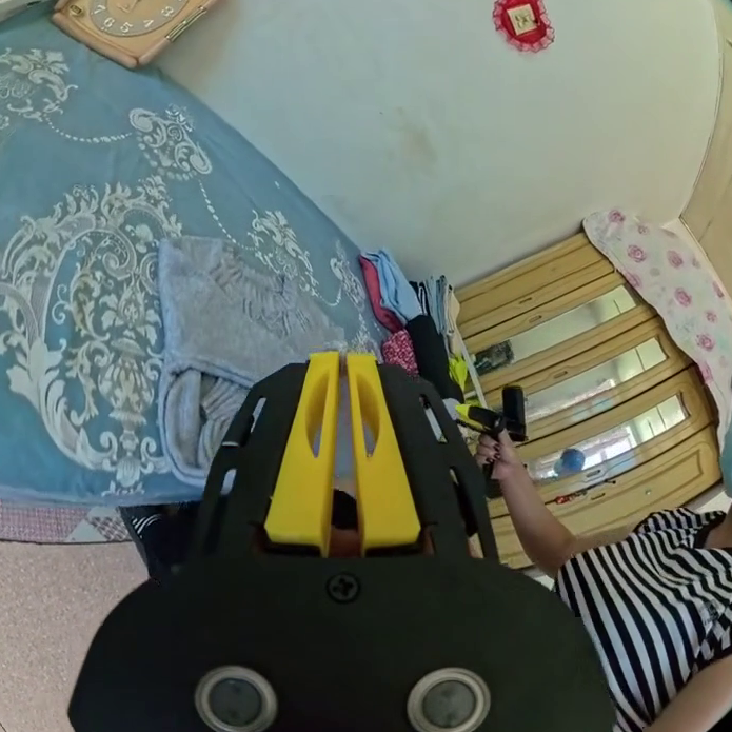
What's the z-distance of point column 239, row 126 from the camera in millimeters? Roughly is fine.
~792 millimetres
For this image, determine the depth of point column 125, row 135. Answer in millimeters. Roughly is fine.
~369 millimetres
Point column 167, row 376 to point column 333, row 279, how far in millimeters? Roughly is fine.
~805 millimetres
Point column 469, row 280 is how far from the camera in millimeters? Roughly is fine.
~2233 millimetres
